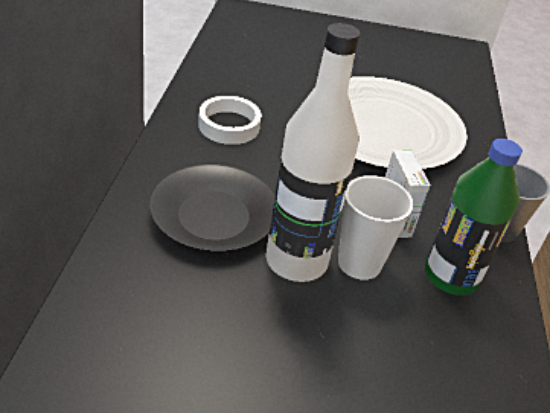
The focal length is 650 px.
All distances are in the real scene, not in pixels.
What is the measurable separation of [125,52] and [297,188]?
31.43 inches

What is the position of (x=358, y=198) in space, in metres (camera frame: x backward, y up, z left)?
(-0.762, 0.009, -0.098)

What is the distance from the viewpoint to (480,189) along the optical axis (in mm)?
685

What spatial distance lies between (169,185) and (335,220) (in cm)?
23.8

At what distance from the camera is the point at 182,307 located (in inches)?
27.96

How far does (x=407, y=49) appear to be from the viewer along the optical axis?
1228 millimetres

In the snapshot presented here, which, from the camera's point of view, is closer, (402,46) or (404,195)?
(404,195)

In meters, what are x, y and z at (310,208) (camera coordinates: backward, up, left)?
(-0.682, -0.001, -0.037)

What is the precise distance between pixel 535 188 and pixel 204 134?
45.6cm

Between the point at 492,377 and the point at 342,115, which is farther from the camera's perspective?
the point at 492,377

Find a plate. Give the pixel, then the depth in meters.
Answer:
(212,208), 0.828 meters

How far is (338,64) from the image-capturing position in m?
0.594

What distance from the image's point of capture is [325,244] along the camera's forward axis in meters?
0.728

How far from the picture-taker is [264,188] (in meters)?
0.844

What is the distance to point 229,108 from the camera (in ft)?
3.274

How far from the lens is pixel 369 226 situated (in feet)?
2.311

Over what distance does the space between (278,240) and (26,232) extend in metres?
0.497

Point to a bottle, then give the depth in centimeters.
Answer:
[316,166], 64.6 centimeters

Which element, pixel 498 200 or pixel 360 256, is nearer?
pixel 498 200
